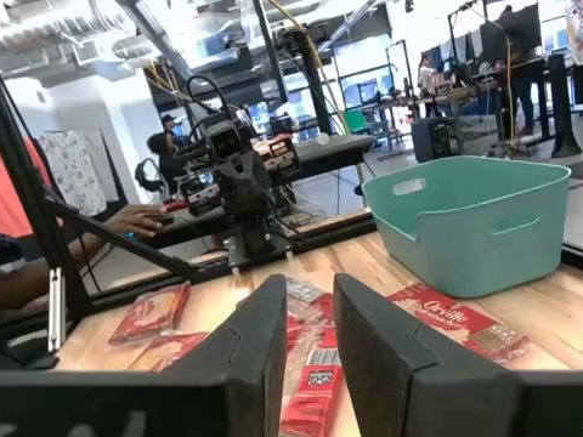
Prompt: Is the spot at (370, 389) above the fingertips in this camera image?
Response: no

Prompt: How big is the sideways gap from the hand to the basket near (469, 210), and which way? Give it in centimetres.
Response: 19.1 cm right

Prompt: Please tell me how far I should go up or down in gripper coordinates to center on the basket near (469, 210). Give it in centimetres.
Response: 7.9 cm down

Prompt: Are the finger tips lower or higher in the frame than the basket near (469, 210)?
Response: lower

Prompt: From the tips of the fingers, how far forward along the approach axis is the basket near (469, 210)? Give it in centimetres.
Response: 29.4 cm

